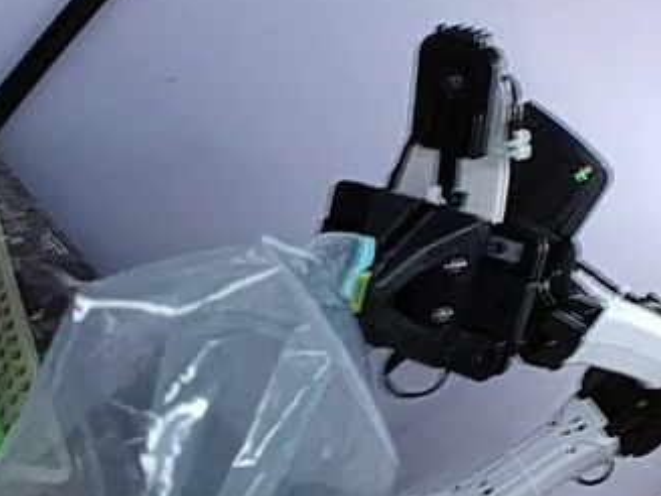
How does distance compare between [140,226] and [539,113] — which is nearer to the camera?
[539,113]

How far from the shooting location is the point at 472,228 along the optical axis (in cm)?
27.7

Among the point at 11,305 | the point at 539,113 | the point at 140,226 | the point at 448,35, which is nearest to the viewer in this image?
the point at 448,35

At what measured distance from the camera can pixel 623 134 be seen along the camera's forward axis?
0.780 metres

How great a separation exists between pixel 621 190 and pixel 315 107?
385 millimetres

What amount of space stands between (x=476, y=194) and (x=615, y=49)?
58.6 centimetres

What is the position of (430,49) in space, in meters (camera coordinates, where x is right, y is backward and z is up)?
(0.042, -0.277, 0.082)

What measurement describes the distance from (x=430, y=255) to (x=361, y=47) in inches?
24.63

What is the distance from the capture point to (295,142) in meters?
0.851

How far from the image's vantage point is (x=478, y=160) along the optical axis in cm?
30.2

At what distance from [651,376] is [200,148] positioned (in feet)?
1.971

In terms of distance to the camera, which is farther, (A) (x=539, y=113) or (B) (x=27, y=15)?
(B) (x=27, y=15)

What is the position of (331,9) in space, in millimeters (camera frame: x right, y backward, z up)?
(7, -839, 300)

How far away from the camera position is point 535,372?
81.5 cm

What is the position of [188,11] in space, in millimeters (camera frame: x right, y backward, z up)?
(-181, -873, 318)

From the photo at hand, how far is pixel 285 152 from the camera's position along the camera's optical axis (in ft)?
2.803

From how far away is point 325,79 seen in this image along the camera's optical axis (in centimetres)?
84.3

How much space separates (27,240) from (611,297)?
60.6cm

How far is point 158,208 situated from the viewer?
886 millimetres

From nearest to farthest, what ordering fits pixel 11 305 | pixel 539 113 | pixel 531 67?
pixel 539 113 → pixel 11 305 → pixel 531 67

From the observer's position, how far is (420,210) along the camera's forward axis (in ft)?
0.961

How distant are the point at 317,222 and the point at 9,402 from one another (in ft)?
1.580
